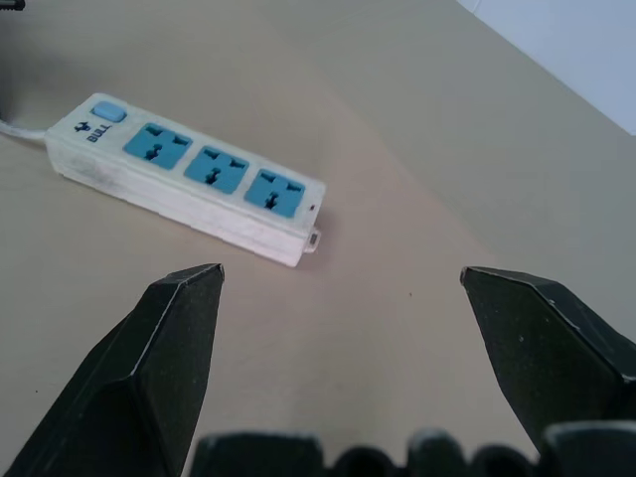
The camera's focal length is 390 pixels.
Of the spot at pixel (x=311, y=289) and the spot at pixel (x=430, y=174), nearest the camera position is the spot at pixel (x=311, y=289).
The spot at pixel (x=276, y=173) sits 271 millimetres from the camera.
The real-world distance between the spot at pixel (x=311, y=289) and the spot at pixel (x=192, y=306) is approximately 183 millimetres.
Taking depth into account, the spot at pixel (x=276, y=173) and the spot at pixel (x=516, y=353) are 213 millimetres apart.
